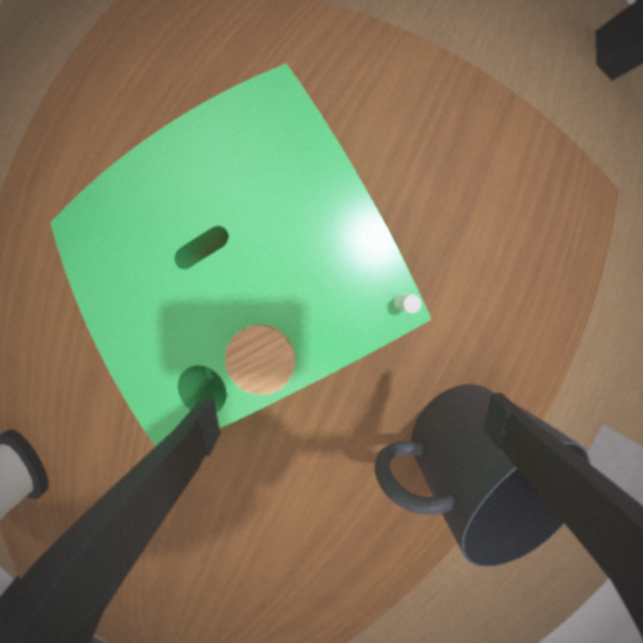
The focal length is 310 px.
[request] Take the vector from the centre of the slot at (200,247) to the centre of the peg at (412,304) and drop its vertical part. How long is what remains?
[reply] 4.4 inches
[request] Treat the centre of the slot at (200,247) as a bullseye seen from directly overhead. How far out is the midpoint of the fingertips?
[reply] 4.1 inches
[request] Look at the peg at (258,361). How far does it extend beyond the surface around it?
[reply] 0.3 inches
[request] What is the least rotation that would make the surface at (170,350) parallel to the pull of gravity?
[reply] 90°
